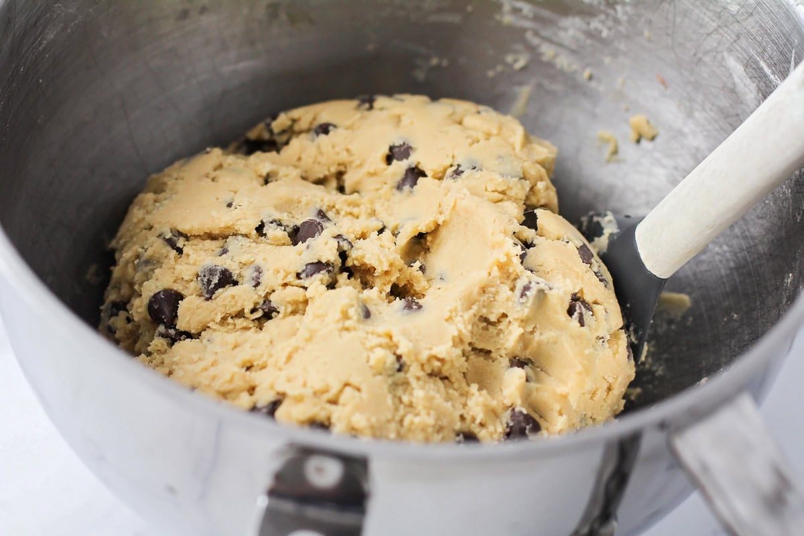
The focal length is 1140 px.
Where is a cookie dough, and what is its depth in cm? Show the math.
Position in the image: (374, 277)
Endpoints: (112, 244), (619, 313)
Size in the image = √((619 − 112)² + (313 − 244)²) = 512 px
Real size ≈ 15.5 cm
Depth = focal length × real size ÷ size in the image = 1140 × 15.5 ÷ 512 = 34.5 cm
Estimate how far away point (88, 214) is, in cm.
37.7
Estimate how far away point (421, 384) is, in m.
0.317
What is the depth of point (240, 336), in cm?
33.4
